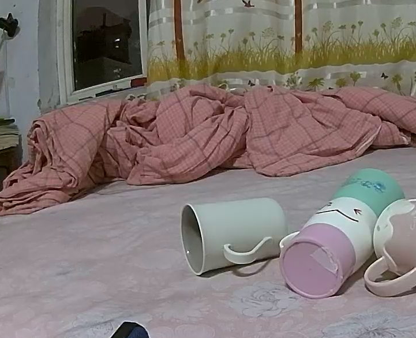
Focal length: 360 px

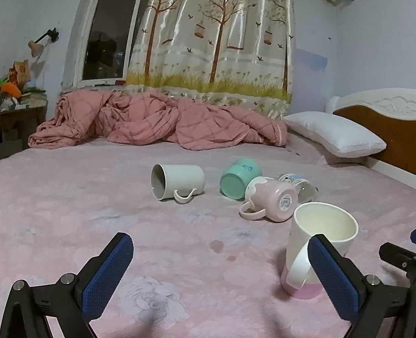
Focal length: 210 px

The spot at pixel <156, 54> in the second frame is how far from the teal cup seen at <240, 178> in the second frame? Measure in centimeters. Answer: 121.2 centimeters
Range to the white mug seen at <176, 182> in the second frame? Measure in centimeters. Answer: 44.8 centimeters
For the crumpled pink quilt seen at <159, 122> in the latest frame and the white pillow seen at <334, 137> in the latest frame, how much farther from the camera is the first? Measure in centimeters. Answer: 19.0 centimeters
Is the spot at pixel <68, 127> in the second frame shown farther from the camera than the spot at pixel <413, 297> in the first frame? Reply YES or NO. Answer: YES
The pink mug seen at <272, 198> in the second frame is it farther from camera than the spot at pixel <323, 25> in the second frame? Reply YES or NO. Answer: NO
